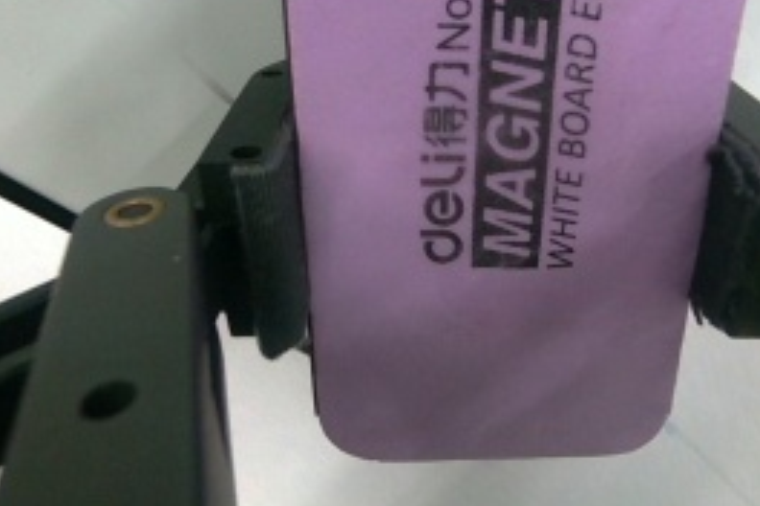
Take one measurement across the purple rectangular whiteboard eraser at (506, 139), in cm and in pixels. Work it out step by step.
Actual span ≈ 5.8 cm
Opposite edges: (300, 139), (712, 139)
Span in pixels = 712 - 300 = 412 px
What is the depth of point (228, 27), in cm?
23.5
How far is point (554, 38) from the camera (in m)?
0.082
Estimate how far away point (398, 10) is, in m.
0.081
